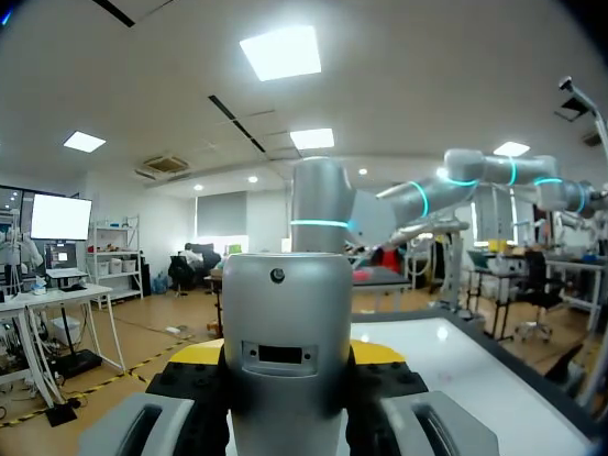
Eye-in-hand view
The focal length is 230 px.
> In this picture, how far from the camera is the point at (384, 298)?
382 centimeters.
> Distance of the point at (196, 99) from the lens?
206 centimeters.
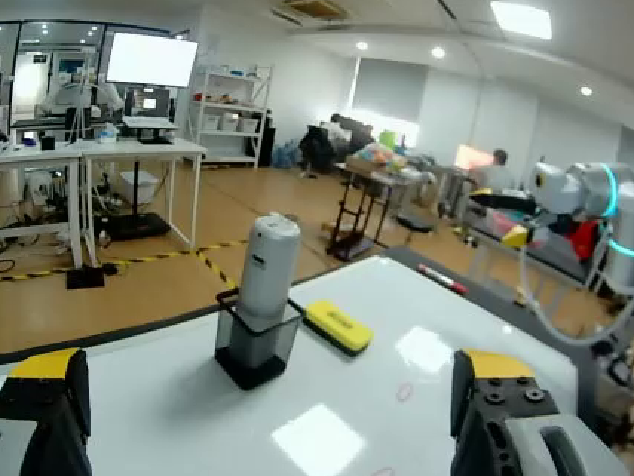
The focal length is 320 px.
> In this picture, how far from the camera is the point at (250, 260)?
30 centimeters.
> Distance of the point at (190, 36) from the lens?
395 centimeters.
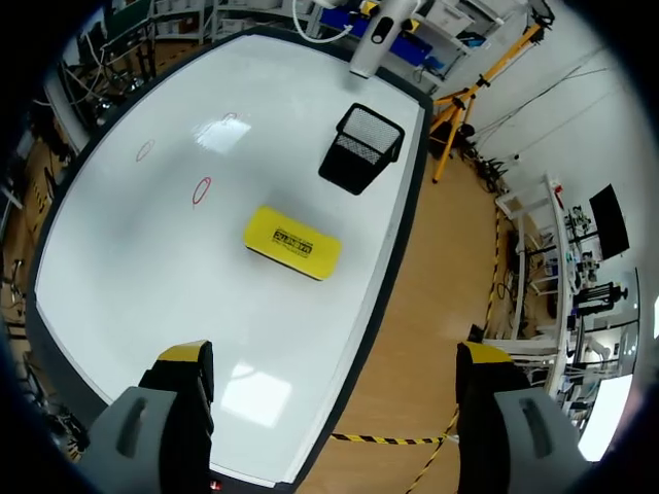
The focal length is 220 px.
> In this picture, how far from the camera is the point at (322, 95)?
36 centimeters.
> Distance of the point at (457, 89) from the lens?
135 centimeters.
